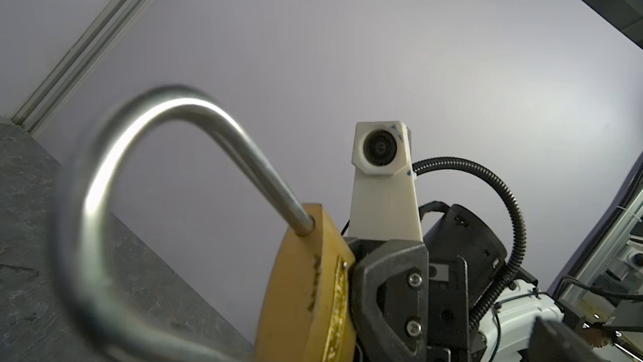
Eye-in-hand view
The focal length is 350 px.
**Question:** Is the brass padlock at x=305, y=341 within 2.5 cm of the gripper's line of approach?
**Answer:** Yes.

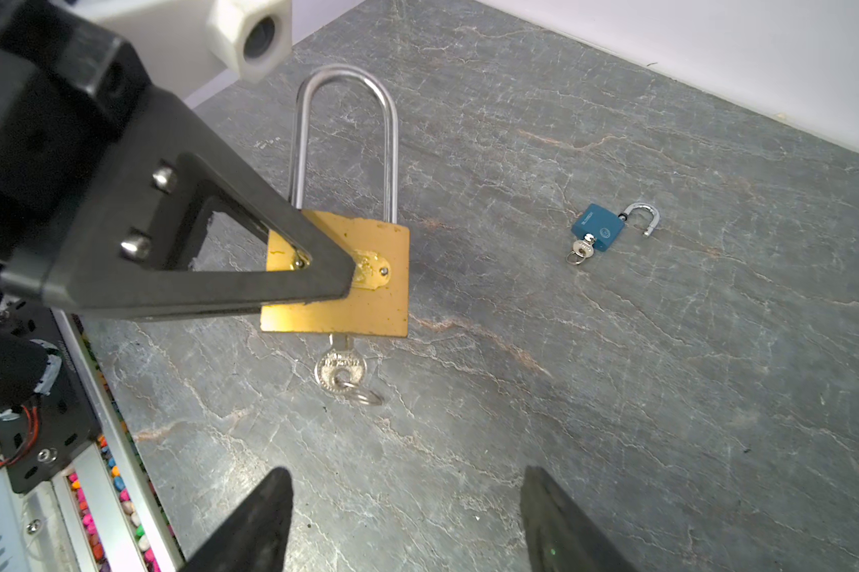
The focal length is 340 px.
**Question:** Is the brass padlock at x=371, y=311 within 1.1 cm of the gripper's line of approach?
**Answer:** No.

